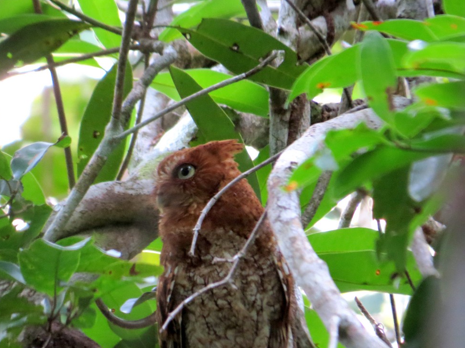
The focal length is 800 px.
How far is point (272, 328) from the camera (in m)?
0.57
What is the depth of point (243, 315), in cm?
57.0
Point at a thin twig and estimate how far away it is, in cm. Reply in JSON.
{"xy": [57, 100], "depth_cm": 65.2}
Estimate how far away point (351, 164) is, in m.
0.36
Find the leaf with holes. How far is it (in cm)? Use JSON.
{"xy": [21, 50], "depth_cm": 58.5}
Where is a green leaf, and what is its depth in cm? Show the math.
Pixel: (211, 120)
Opposite edges: (171, 67), (260, 194)
Size in the image = √((260 − 171)² + (194 − 67)²) = 155 px
Real size ≈ 11.7 cm
Distance from the camera = focal length × real size / size in the image = 800 × 11.7 / 155 = 60.4 cm
